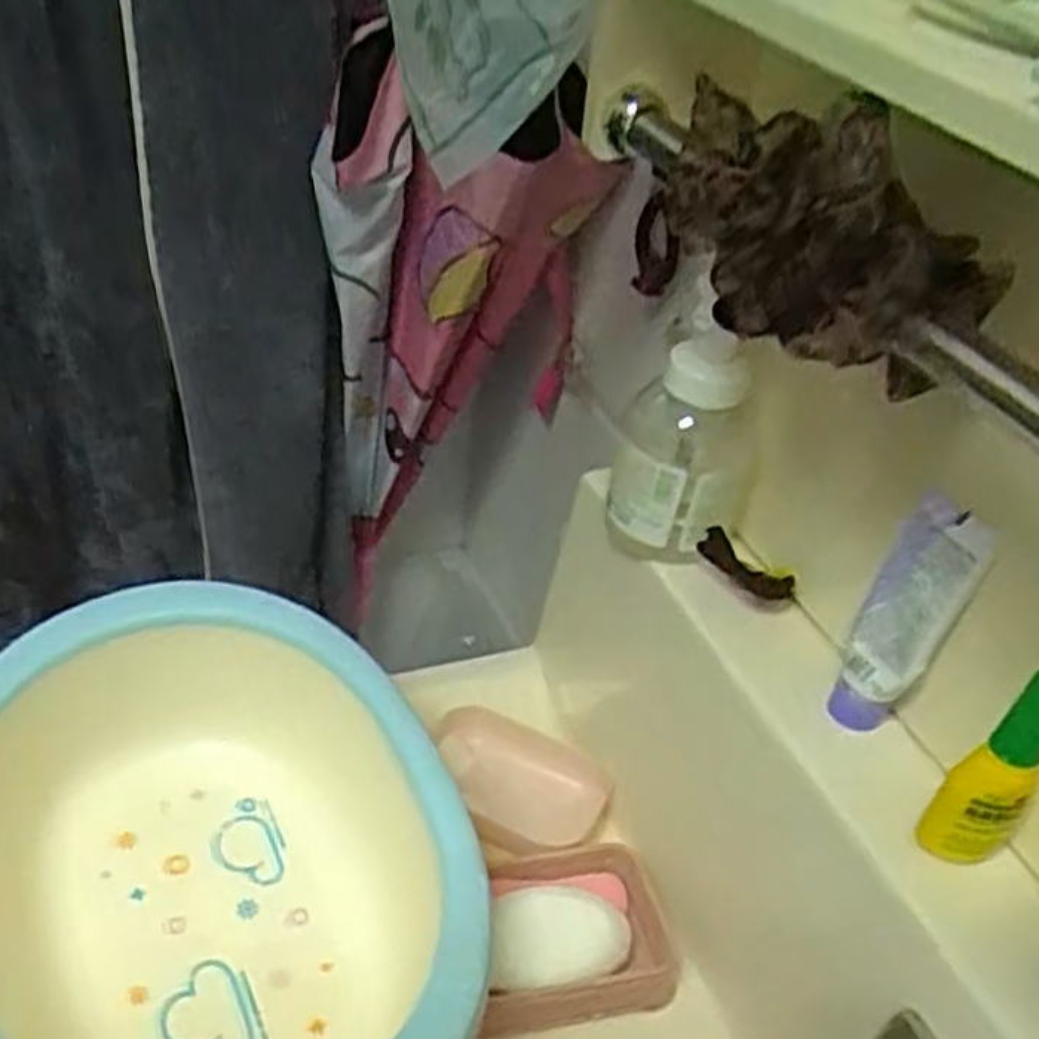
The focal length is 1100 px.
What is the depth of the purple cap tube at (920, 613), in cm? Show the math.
Edges: (967, 511), (846, 729)
Real size ≈ 11.0 cm
Size in pixels = √((967 - 846)² + (729 - 511)²) = 249 px
Distance from the camera = focal length · real size / size in pixels = 1100 · 11.0 / 249 = 48.6 cm
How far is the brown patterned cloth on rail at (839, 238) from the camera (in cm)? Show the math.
Edges: (675, 241), (979, 241)
Real size ≈ 10.5 cm
Size in pixels = 979 - 675 = 304 px
Distance from the camera = focal length · real size / size in pixels = 1100 · 10.5 / 304 = 38.0 cm
